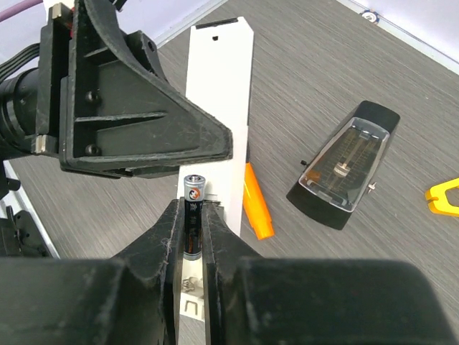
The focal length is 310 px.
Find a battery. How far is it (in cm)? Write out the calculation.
Pixel: (193, 180)
Edges: (194, 175), (194, 259)
Apparent span = 259 - 175 = 84 px
Actual span: about 4.1 cm
Distance from the camera = focal length * actual span / apparent span = 310 * 4.1 / 84 = 15.1 cm
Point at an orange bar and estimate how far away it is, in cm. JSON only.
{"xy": [254, 206], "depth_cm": 45.2}
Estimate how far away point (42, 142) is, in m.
0.156
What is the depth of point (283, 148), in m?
0.513
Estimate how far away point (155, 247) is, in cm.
8.8
